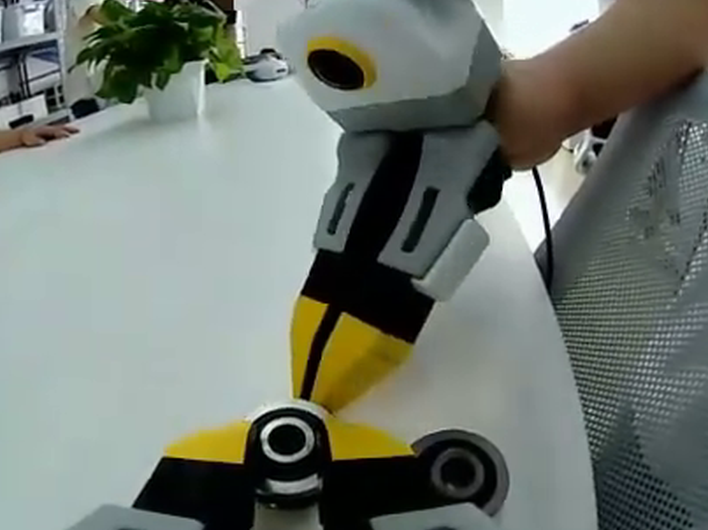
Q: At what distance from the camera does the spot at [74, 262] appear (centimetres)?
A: 23.2 centimetres
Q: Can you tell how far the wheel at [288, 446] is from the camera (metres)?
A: 0.119 metres
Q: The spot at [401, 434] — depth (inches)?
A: 5.6 inches
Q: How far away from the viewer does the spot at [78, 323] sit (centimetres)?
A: 17.8 centimetres
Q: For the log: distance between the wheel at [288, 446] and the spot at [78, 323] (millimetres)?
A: 158 millimetres
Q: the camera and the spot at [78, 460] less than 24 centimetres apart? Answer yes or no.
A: yes
